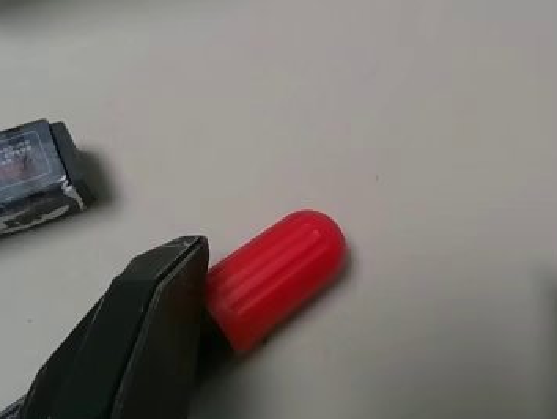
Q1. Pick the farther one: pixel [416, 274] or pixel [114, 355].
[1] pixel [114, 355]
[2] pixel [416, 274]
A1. [2] pixel [416, 274]

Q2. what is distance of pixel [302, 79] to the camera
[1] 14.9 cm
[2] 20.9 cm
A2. [1] 14.9 cm

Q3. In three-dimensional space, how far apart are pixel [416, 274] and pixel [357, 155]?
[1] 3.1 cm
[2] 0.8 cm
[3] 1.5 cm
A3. [1] 3.1 cm

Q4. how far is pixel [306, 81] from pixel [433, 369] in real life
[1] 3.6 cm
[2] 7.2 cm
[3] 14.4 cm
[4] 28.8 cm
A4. [2] 7.2 cm

